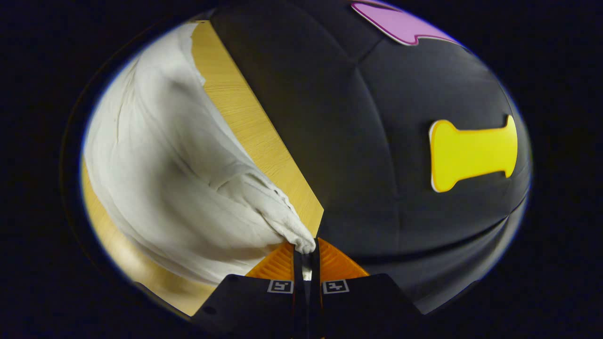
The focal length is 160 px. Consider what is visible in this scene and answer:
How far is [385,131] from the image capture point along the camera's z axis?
0.260 metres

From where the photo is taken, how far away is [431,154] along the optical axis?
23.9 centimetres

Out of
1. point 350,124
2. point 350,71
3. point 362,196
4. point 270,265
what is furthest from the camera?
point 362,196

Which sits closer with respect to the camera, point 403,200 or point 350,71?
point 350,71

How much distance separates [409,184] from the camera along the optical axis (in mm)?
309

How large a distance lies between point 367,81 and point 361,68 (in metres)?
0.032

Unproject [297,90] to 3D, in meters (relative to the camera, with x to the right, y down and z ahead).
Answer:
(-0.011, -0.197, 0.273)

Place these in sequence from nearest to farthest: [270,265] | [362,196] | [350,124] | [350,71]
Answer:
[270,265]
[350,71]
[350,124]
[362,196]

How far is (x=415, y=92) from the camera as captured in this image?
0.581ft

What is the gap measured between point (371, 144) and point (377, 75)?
0.166 metres

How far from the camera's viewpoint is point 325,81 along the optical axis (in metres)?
0.238

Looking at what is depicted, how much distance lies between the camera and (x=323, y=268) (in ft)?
0.265

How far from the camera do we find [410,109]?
8.13 inches

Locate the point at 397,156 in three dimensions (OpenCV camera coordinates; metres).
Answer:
(0.208, -0.042, 0.282)

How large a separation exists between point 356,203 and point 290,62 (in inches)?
17.88

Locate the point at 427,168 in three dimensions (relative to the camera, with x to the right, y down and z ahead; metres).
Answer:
(0.289, -0.012, 0.263)

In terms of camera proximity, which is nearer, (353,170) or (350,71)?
(350,71)

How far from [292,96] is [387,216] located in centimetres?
46.5

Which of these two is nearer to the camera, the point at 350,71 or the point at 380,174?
the point at 350,71

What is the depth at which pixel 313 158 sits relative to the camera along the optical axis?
38.0 centimetres

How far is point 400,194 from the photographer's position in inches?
13.40

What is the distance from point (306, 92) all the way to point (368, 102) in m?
0.127
